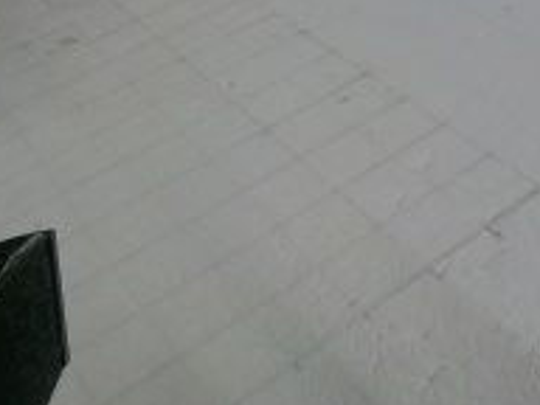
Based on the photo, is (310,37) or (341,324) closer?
(341,324)

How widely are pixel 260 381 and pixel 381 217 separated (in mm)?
64

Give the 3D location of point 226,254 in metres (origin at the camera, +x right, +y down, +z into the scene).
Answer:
(-0.013, 0.016, 0.181)

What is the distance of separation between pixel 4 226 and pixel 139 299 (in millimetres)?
58

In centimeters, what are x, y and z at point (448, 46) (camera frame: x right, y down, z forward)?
(6.9, -6.0, 24.4)

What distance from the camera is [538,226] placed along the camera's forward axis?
0.589 ft

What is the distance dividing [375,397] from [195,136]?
0.372ft

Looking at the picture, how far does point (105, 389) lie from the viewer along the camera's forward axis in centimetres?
15.3

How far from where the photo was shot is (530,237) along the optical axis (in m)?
0.177

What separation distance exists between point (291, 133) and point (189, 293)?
0.072 meters

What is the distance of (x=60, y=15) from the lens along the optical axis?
0.285 m

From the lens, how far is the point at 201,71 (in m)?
0.245

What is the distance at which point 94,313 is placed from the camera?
169 millimetres

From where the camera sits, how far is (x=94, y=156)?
0.216m

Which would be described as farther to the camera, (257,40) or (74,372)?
(257,40)

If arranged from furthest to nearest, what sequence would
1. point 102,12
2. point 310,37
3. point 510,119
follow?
point 102,12 > point 310,37 > point 510,119

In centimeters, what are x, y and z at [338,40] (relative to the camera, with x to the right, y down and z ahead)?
(2.7, -6.5, 25.2)

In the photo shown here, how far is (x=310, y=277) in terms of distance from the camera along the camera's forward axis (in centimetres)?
17.3

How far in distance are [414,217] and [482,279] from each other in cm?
2.8

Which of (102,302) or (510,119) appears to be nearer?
(102,302)

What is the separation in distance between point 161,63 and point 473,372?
6.68 inches

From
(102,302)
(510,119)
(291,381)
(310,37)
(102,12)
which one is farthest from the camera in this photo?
(102,12)

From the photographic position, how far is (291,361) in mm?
155
